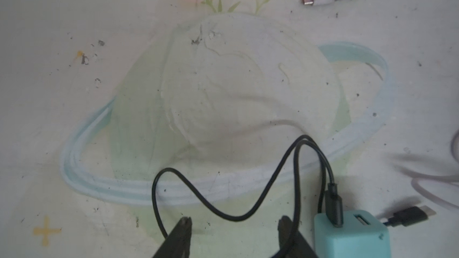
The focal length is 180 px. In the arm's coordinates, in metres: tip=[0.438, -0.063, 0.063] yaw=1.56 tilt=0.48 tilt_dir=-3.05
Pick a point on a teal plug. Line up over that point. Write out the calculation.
Teal plug: pixel (352, 247)
Where the gripper would land: (239, 192)
Error right in the image ≈ 0.074 m
Error up in the image ≈ -0.024 m
Image right, in the arm's axes = (cos(yaw), sin(yaw)) = (cos(1.56), sin(1.56)) = (0.011, 1.000)
Image up, in the arm's axes = (-sin(yaw), cos(yaw)) = (-1.000, 0.011)
Move = error right × image right + error up × image up = 0.074 × (0.011, 1.000) + (-0.024) × (-1.000, 0.011) = (0.025, 0.074) m
Goal = tip + move = (0.438, -0.063) + (0.025, 0.074) = (0.463, 0.011) m
Distance to move = √(0.025² + 0.074²) = 0.078 m
Lined up before the move (within 0.02 m)? 0.078 ≥ 0.02, so no
